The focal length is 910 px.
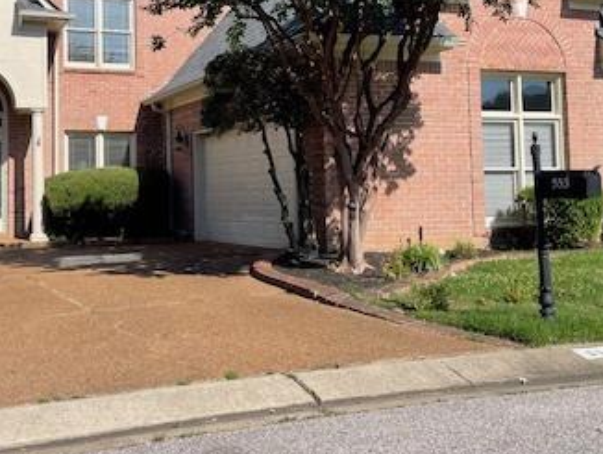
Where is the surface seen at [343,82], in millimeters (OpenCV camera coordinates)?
(567, -1972, 12345)

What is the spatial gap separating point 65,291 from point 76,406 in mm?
5007

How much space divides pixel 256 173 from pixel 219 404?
33.8ft

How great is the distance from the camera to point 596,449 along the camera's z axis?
18.1 feet

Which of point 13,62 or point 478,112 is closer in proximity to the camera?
point 478,112

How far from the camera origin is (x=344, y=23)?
40.4ft

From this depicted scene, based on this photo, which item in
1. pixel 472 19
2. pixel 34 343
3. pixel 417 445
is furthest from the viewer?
pixel 472 19

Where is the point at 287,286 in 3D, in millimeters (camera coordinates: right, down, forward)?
(-181, 723, 11381)

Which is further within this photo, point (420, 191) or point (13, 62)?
point (13, 62)

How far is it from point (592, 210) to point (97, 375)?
1013 centimetres

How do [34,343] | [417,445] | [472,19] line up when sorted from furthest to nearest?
[472,19]
[34,343]
[417,445]

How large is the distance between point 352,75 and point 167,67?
8612 millimetres

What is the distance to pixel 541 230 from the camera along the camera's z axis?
8959 millimetres

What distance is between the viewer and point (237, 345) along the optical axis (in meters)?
8.19

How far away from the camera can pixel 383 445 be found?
561 cm

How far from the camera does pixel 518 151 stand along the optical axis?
52.1ft

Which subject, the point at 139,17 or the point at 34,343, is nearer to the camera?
the point at 34,343

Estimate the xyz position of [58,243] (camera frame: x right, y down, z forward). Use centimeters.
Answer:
(-494, 34, 1823)

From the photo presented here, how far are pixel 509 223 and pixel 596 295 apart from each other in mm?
5395

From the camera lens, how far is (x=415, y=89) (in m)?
14.8

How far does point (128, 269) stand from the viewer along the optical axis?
43.4 ft

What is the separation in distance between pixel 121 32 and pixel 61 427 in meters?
16.2

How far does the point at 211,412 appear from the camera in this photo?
625 centimetres
